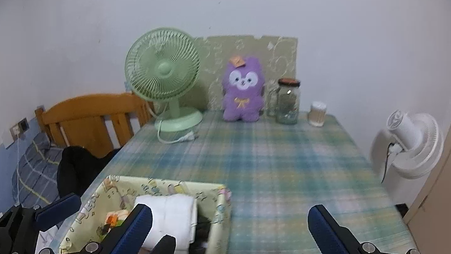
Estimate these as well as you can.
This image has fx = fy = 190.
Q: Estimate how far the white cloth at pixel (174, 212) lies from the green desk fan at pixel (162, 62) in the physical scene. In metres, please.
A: Looks like 0.40 m.
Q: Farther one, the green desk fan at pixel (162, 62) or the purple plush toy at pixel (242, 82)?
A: It's the purple plush toy.
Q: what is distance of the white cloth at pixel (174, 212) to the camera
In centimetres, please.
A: The depth is 21 cm.
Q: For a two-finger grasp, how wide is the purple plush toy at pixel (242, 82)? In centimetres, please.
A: roughly 13 cm
